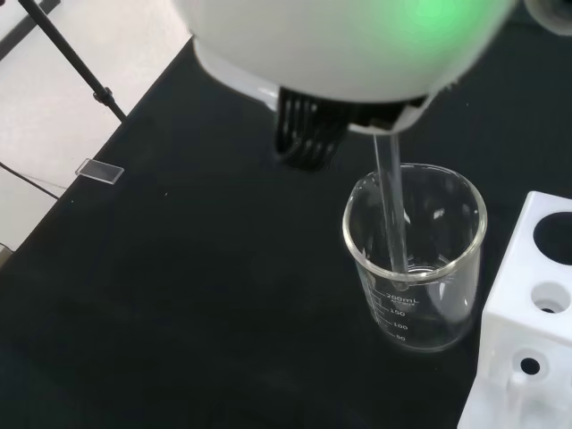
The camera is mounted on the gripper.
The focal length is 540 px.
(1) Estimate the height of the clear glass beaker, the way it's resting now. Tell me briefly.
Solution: I'd say 9.8 cm.
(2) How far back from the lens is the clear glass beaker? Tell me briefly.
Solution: Somewhere near 27.4 cm.
